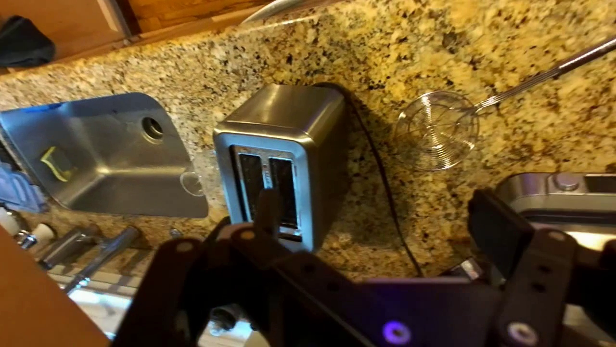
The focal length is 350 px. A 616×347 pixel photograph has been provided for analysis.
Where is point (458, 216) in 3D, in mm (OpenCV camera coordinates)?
(305, 86, 728)

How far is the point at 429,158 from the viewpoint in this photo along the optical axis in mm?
673

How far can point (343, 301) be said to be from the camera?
7.9cm

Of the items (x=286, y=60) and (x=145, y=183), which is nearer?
(x=286, y=60)

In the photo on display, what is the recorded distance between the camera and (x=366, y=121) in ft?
2.23

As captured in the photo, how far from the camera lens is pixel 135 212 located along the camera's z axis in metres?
1.20

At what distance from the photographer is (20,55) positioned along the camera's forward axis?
4.290 feet

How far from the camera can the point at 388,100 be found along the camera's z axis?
64.4cm

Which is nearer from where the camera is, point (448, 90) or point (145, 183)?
point (448, 90)

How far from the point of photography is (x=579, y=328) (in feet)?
1.94

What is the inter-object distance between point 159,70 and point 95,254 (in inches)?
33.13

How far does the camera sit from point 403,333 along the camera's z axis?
2.73 inches

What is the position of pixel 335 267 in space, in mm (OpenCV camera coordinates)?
(67, 251, 946)

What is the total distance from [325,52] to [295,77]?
0.08 m

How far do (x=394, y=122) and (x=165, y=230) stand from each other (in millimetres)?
839

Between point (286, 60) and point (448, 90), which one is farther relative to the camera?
point (286, 60)

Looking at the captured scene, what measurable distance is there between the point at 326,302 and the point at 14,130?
1527 mm
